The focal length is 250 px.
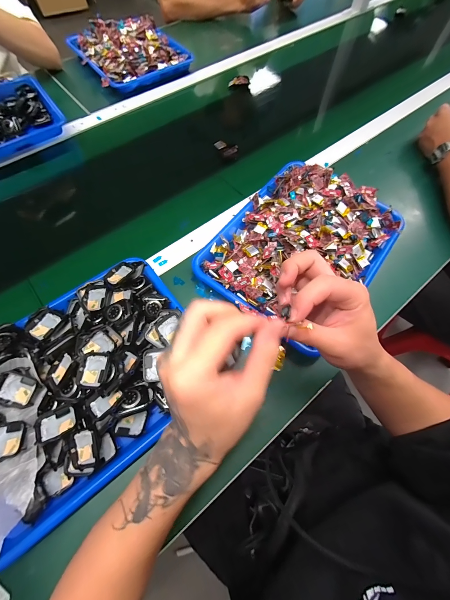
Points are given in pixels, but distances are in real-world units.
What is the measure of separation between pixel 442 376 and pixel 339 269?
1.126 m

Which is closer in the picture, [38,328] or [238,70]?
[38,328]

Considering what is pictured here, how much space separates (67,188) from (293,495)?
95.4 centimetres

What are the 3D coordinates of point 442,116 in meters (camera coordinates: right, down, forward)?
(0.446, -0.376, 0.510)

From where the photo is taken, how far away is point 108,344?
0.325 meters

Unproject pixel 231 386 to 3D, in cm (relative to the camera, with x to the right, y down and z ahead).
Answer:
(0.4, 6.0, 17.2)

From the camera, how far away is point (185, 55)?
25.79 inches

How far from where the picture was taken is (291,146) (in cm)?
131.2

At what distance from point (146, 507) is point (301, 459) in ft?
0.972

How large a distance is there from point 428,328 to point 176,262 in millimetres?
716

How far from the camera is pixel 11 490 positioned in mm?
267

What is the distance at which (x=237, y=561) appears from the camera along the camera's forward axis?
0.402 meters

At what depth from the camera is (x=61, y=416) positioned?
0.310 metres

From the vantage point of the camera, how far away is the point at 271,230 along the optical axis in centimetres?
42.5

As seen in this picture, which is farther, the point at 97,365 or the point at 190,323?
the point at 97,365

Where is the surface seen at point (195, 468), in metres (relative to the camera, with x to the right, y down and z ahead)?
(-0.022, 0.128, 0.188)

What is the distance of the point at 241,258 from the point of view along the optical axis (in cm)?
41.5

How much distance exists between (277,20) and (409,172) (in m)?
0.834

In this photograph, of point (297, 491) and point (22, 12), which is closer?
point (297, 491)

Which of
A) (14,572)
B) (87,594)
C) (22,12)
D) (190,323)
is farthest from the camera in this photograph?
(22,12)

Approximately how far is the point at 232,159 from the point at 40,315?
0.474 meters

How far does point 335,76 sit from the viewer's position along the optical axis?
1012 millimetres

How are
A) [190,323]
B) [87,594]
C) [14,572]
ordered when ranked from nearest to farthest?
[190,323]
[87,594]
[14,572]
